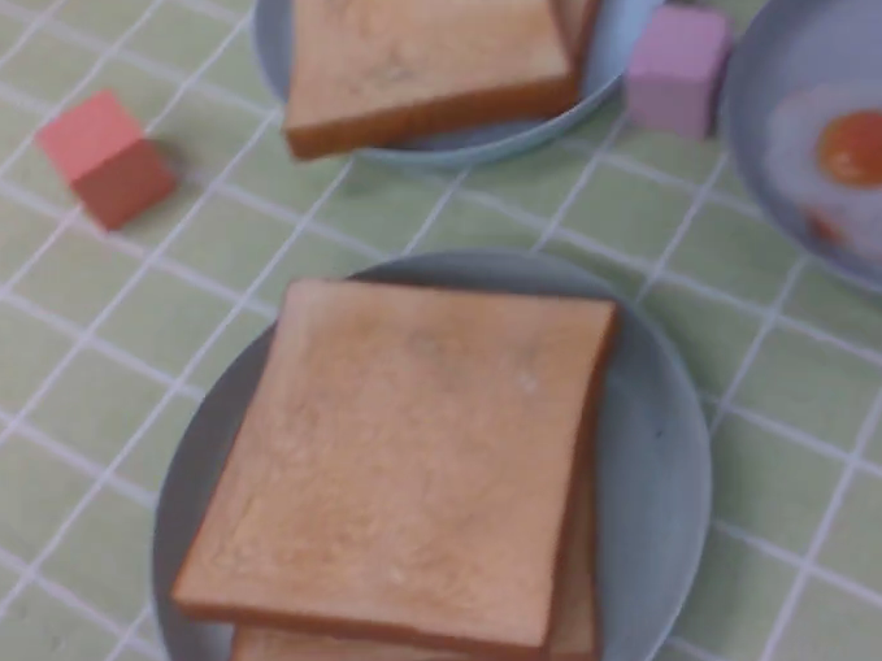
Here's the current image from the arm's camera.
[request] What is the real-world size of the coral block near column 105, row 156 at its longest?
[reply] 5 cm
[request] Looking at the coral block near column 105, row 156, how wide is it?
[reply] 4 cm
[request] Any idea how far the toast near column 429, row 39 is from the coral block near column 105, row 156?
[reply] 14 cm
